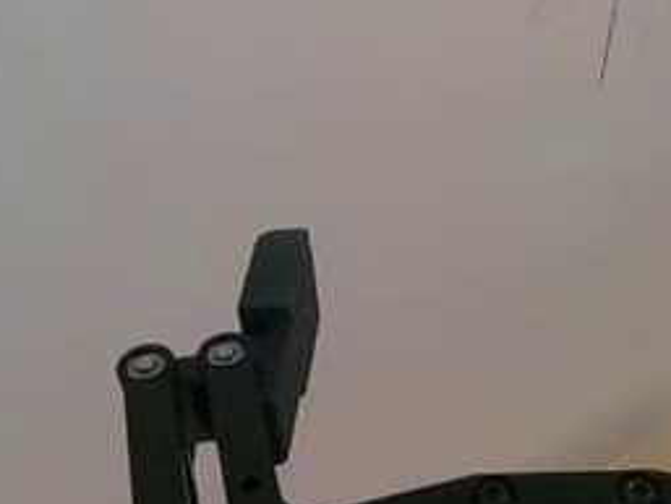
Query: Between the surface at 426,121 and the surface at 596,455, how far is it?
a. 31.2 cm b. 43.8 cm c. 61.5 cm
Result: a
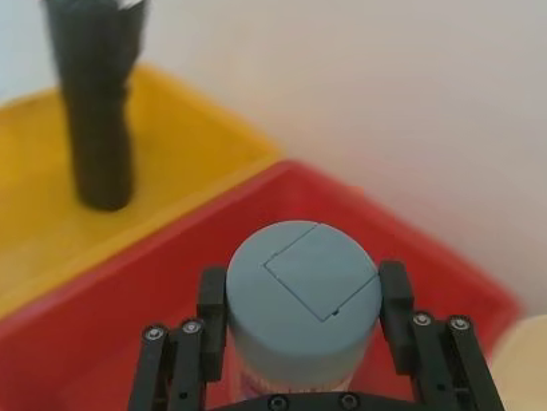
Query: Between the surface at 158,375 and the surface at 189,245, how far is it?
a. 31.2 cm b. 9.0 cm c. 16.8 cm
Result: c
